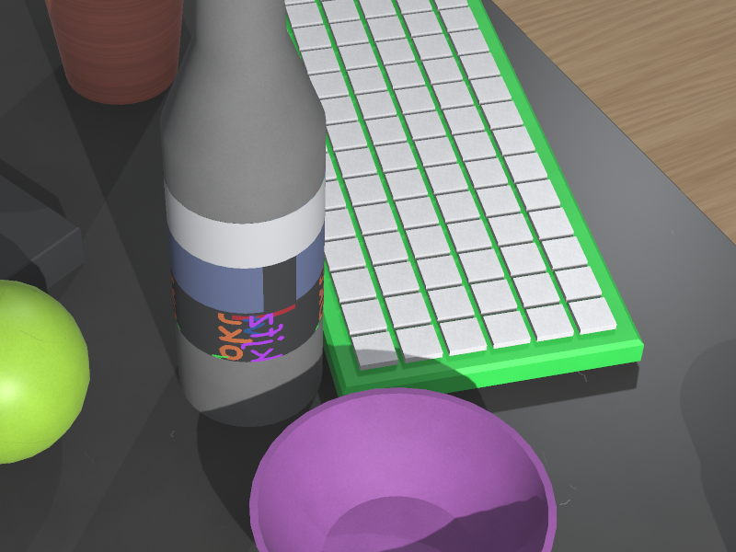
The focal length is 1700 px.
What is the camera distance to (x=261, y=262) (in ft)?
2.047

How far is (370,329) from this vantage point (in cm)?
70.8

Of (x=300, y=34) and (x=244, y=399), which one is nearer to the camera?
(x=244, y=399)

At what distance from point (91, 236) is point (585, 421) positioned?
238 mm

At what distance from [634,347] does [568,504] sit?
0.082 metres

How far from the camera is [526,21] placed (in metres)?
1.954

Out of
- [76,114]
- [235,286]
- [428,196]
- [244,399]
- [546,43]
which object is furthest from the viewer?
[546,43]

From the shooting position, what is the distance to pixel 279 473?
2.091ft

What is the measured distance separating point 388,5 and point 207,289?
0.909ft

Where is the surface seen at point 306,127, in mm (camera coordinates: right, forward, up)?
(-22, 598, 52)

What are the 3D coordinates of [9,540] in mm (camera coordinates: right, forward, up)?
(-137, 649, -101)

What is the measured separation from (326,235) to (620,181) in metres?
0.151

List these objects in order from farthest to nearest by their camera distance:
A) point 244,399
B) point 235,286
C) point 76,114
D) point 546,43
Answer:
point 546,43 → point 76,114 → point 244,399 → point 235,286

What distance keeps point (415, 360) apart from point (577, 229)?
0.109 metres

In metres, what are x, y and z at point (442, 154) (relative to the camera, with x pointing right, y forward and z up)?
(0.034, 0.786, 0.056)

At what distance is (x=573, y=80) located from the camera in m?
1.881

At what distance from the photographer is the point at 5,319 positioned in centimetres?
63.8

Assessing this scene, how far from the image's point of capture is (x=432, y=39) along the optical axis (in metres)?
0.846

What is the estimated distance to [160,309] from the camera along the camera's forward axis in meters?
0.735

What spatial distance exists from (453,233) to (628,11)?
128.5cm

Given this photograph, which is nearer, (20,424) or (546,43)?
(20,424)

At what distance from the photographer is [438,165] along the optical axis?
783 mm
